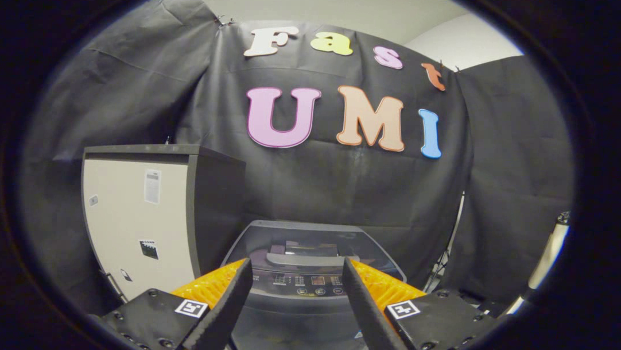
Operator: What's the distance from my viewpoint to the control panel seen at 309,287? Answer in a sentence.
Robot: Looking through the camera, the control panel seen at 309,287 is about 276 millimetres away.
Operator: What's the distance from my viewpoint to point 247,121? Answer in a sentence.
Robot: Looking through the camera, point 247,121 is about 725 millimetres away.
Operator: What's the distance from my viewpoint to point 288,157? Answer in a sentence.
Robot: Looking through the camera, point 288,157 is about 737 millimetres away.
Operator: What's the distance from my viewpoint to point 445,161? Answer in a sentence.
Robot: Looking through the camera, point 445,161 is about 814 millimetres away.
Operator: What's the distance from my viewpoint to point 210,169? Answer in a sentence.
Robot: Looking through the camera, point 210,169 is about 297 millimetres away.
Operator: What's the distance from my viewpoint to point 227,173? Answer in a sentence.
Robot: Looking through the camera, point 227,173 is about 387 millimetres away.
